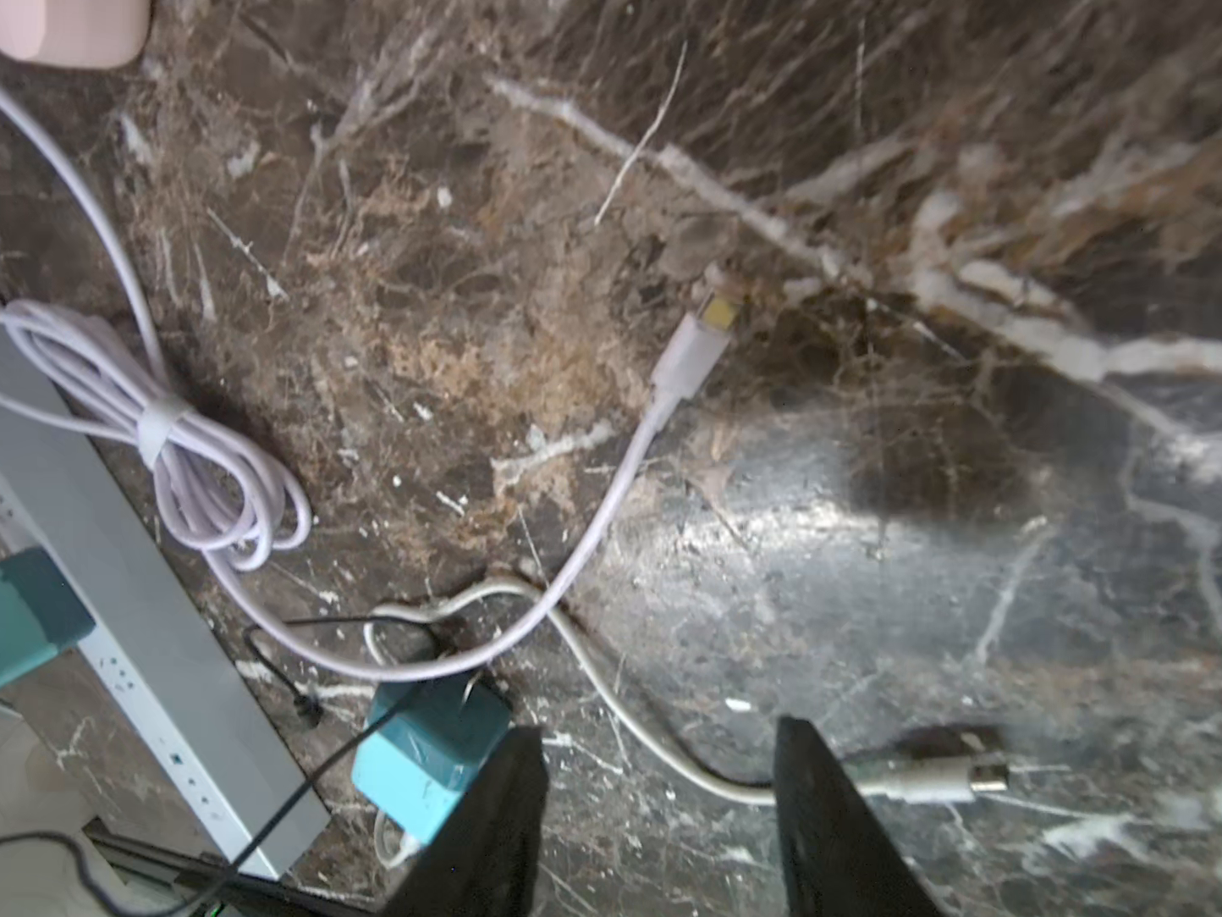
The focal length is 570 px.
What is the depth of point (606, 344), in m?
0.132
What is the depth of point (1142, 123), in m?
0.083
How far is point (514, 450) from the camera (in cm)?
15.4
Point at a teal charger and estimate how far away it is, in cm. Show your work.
Position in the image: (415, 769)
Edge pixels: (382, 809), (481, 683)
Apparent size = sqrt((481 - 382)^2 + (809 - 683)^2) = 160 px
Real size: about 5.1 cm
Depth = focal length * real size / apparent size = 570 * 5.1 / 160 = 18.2 cm
